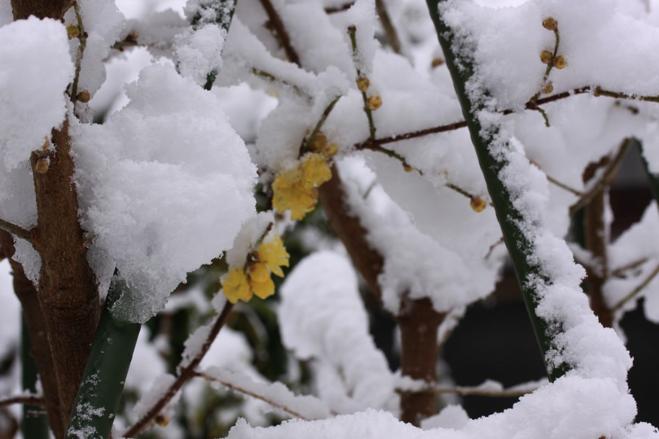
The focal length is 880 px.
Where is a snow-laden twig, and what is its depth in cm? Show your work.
Position in the image: (269, 394)
Endpoints: (195, 372), (329, 415)
Apparent span = √((329 − 195)² + (415 − 372)²) = 141 px
Actual span ≈ 9.0 cm
Depth = focal length × actual span ÷ apparent span = 880 × 9.0 ÷ 141 = 56.2 cm
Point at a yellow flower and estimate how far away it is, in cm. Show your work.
Position in the image: (300, 186)
Endpoints: (279, 211), (323, 158)
Apparent span = √((323 − 279)² + (211 − 158)²) = 69 px
Actual span ≈ 4.3 cm
Depth = focal length × actual span ÷ apparent span = 880 × 4.3 ÷ 69 = 54.8 cm
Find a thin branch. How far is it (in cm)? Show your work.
Position in the image: (479, 391)
Endpoints: (396, 389), (537, 388)
Apparent span = √((537 − 396)² + (389 − 388)²) = 141 px
Actual span ≈ 10.3 cm
Depth = focal length × actual span ÷ apparent span = 880 × 10.3 ÷ 141 = 64.3 cm
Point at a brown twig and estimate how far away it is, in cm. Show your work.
Position in the image: (251, 394)
Endpoints: (194, 372), (307, 418)
Apparent span = √((307 − 194)² + (418 − 372)²) = 122 px
Actual span ≈ 7.6 cm
Depth = focal length × actual span ÷ apparent span = 880 × 7.6 ÷ 122 = 54.8 cm
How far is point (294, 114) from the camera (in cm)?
56.2
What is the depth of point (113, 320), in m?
0.405
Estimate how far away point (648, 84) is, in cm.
48.3
